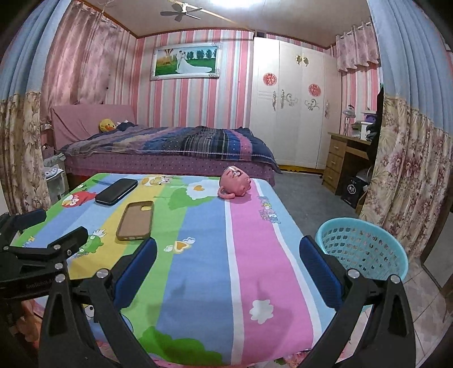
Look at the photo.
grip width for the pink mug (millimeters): 85
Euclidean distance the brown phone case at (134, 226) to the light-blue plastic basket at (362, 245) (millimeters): 584
